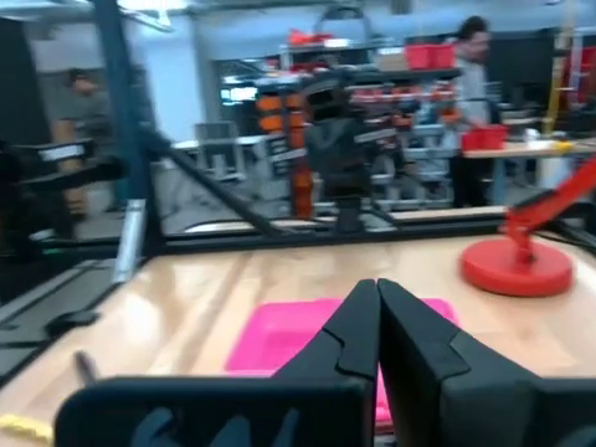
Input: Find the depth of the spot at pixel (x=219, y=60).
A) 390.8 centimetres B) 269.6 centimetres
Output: A
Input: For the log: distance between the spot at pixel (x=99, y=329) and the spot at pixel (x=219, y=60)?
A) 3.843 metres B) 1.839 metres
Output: A
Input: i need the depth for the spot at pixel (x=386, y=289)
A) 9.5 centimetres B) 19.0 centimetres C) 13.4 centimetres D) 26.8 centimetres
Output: A
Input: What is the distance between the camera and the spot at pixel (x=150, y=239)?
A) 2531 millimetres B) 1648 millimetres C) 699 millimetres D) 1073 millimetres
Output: C
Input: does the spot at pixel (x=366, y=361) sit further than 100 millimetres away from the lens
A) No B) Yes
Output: A
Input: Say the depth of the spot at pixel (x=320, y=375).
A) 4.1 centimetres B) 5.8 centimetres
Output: B
